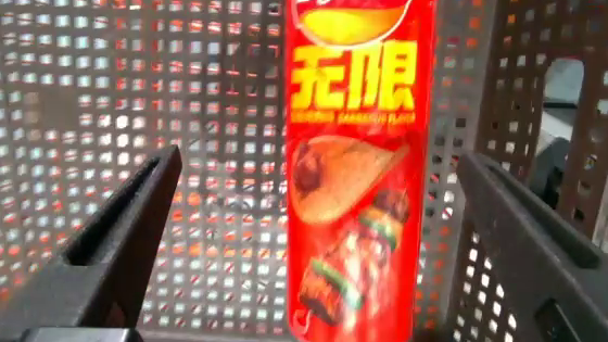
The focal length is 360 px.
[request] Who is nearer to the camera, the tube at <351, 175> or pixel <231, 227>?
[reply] Pretty sure it's the tube at <351, 175>.
